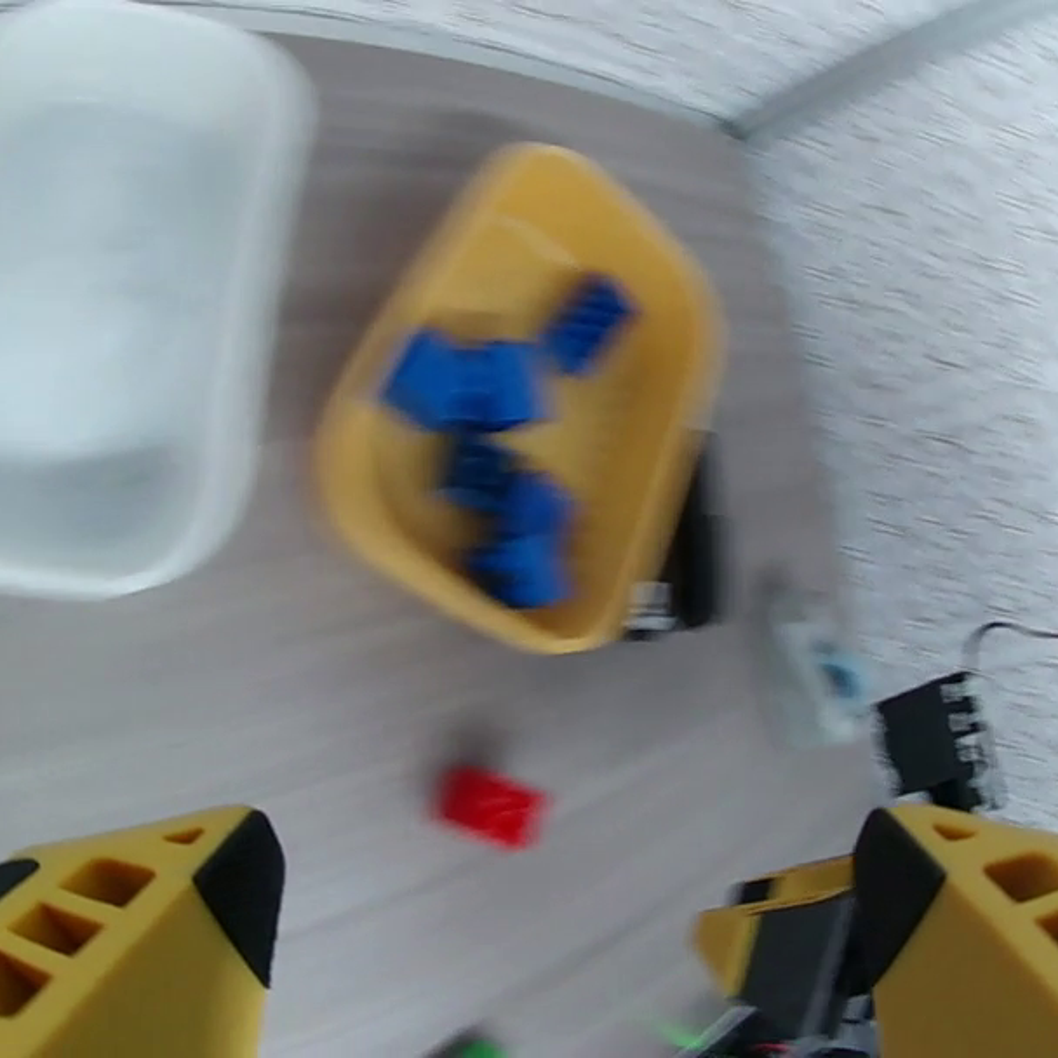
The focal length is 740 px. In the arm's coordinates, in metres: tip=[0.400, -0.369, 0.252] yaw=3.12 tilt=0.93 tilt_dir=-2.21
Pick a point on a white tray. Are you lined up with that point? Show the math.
White tray: at (60, 333)
Spot straight below the gripper: (195, 733)
Error right in the image ≈ -0.084 m
Error up in the image ≈ 0.160 m
Image right, in the arm's axes = (cos(yaw), sin(yaw)) = (cos(3.12), sin(3.12)) = (-1.000, 0.022)
Image up, in the arm's axes = (-sin(yaw), cos(yaw)) = (-0.022, -1.000)
Move = error right · image right + error up · image up = -0.084 · (-1.000, 0.022) + 0.160 · (-0.022, -1.000) = (0.080, -0.162) m
Goal = tip + move = (0.400, -0.369) + (0.080, -0.162) = (0.480, -0.531) m
Length of the move = √(0.080² + (-0.162)²) = 0.181 m
Lined up (within 0.02 m)? 0.181 ≥ 0.02, so no
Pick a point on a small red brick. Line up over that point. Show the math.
Small red brick: at (489, 806)
Spot straight below the gripper: (195, 733)
Error right in the image ≈ 0.128 m
Error up in the image ≈ -0.029 m
Image right, in the arm's axes = (cos(yaw), sin(yaw)) = (cos(3.12), sin(3.12)) = (-1.000, 0.022)
Image up, in the arm's axes = (-sin(yaw), cos(yaw)) = (-0.022, -1.000)
Move = error right · image right + error up · image up = 0.128 · (-1.000, 0.022) + (-0.029) · (-0.022, -1.000) = (-0.127, 0.032) m
Goal = tip + move = (0.400, -0.369) + (-0.127, 0.032) = (0.273, -0.337) m
Length of the move = √((-0.127)² + 0.032²) = 0.131 m
Already lined up (within 0.02 m)? 0.131 ≥ 0.02, so no
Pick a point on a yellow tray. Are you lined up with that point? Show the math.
Yellow tray: at (543, 218)
Spot straight below the gripper: (195, 733)
Error right in the image ≈ 0.150 m
Error up in the image ≈ 0.283 m
Image right, in the arm's axes = (cos(yaw), sin(yaw)) = (cos(3.12), sin(3.12)) = (-1.000, 0.022)
Image up, in the arm's axes = (-sin(yaw), cos(yaw)) = (-0.022, -1.000)
Move = error right · image right + error up · image up = 0.150 · (-1.000, 0.022) + 0.283 · (-0.022, -1.000) = (-0.156, -0.280) m
Goal = tip + move = (0.400, -0.369) + (-0.156, -0.280) = (0.244, -0.649) m
Length of the move = √((-0.156)² + (-0.280)²) = 0.321 m
Lined up (within 0.02 m)? 0.321 ≥ 0.02, so no
